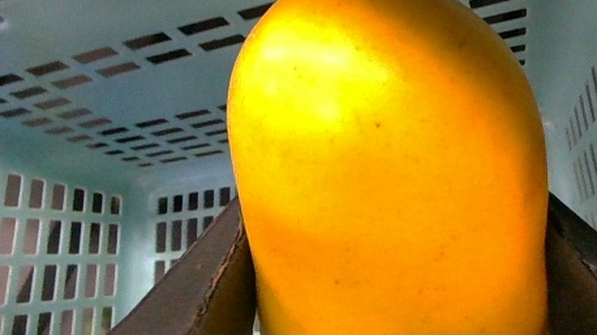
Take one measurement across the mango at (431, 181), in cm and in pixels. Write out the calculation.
Actual size ≈ 4.6 cm
Edges: (238, 186), (546, 179)
Apparent size = √((546 − 238)² + (186 − 179)²) = 308 px
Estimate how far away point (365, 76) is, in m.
0.068
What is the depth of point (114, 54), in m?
0.230
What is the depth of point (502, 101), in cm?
7.2
